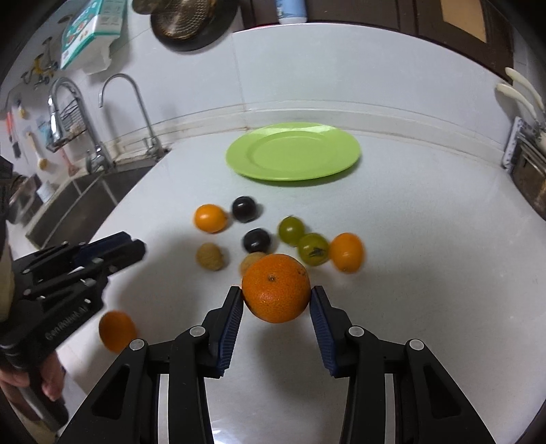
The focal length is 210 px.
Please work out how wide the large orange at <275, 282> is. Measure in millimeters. 36 millimetres
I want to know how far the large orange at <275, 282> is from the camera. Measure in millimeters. 105 millimetres
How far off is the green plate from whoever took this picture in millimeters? 332 millimetres
